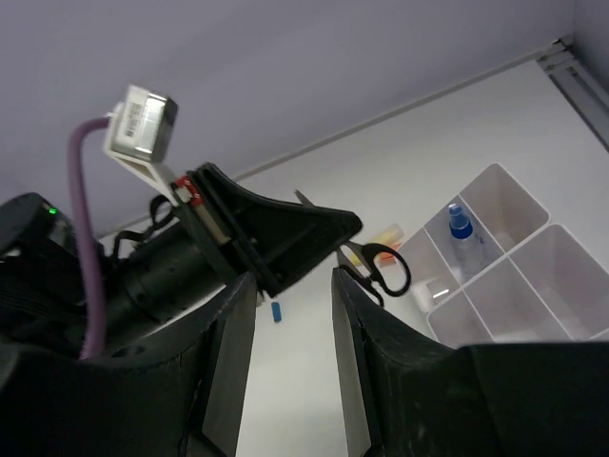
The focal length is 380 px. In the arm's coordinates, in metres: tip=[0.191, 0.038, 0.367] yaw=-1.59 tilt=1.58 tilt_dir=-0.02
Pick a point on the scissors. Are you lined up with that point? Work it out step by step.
Scissors: pixel (368, 251)
Spot straight below the gripper: (464, 443)
Offset right in the picture ≈ -0.002 m
Offset up in the picture ≈ 0.092 m
Picture right, in the arm's axes = (cos(yaw), sin(yaw)) = (cos(-1.59), sin(-1.59)) = (-0.019, -1.000)
Picture up, in the arm's axes = (-sin(yaw), cos(yaw)) = (1.000, -0.019)
Move = offset right · picture right + offset up · picture up = -0.002 · (-0.019, -1.000) + 0.092 · (1.000, -0.019) = (0.092, 0.000) m
New position = tip + move = (0.191, 0.038) + (0.092, 0.000) = (0.283, 0.038) m
Length of the move = √(0.092² + 0.000²) = 0.092 m
Lined up (within 0.02 m)? 0.092 ≥ 0.02, so no
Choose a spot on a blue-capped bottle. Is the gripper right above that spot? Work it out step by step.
Blue-capped bottle: pixel (468, 245)
Spot straight below the gripper: (464, 443)
Offset right in the picture ≈ 0.068 m
Offset up in the picture ≈ 0.174 m
Picture right, in the arm's axes = (cos(yaw), sin(yaw)) = (cos(-1.59), sin(-1.59)) = (-0.019, -1.000)
Picture up, in the arm's axes = (-sin(yaw), cos(yaw)) = (1.000, -0.019)
Move = offset right · picture right + offset up · picture up = 0.068 · (-0.019, -1.000) + 0.174 · (1.000, -0.019) = (0.173, -0.071) m
New position = tip + move = (0.191, 0.038) + (0.173, -0.071) = (0.364, -0.033) m
Length of the move = √(0.173² + (-0.071)²) = 0.187 m
Lined up (within 0.02 m)? 0.187 ≥ 0.02, so no
